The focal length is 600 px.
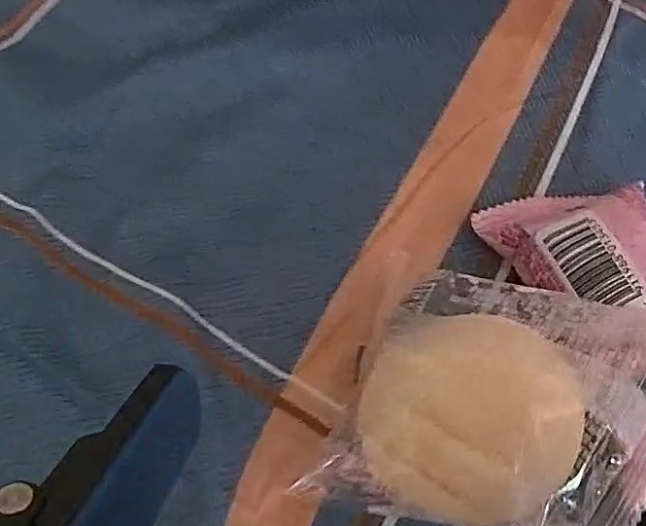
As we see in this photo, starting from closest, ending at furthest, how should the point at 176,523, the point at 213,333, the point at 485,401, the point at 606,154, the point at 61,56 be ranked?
the point at 485,401, the point at 176,523, the point at 213,333, the point at 606,154, the point at 61,56

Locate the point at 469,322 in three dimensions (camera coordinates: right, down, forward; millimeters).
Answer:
(35, 15, 142)

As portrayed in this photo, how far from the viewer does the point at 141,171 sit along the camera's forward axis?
206mm

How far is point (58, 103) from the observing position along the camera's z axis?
218 mm

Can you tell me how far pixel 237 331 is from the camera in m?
0.18

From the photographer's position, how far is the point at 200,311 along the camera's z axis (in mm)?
187

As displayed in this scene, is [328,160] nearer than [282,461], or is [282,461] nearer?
[282,461]

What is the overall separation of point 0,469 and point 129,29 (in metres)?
0.18

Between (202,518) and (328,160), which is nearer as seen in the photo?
(202,518)

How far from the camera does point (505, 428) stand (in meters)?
0.12

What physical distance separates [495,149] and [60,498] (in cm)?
18.5

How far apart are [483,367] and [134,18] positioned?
0.669 ft

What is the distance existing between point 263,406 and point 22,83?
6.54 inches

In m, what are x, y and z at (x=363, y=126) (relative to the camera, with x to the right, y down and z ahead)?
(0.014, -0.049, 0.214)

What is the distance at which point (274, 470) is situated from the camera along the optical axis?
170 millimetres

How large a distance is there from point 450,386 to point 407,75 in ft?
0.44

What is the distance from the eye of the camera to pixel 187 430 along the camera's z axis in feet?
0.34

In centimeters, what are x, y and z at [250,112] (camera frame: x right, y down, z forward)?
(-2.8, -5.5, 21.6)

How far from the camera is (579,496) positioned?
12.2 centimetres

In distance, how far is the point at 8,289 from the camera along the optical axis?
189 millimetres

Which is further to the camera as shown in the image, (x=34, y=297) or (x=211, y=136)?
(x=211, y=136)

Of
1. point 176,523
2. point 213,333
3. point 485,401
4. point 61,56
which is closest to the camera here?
point 485,401
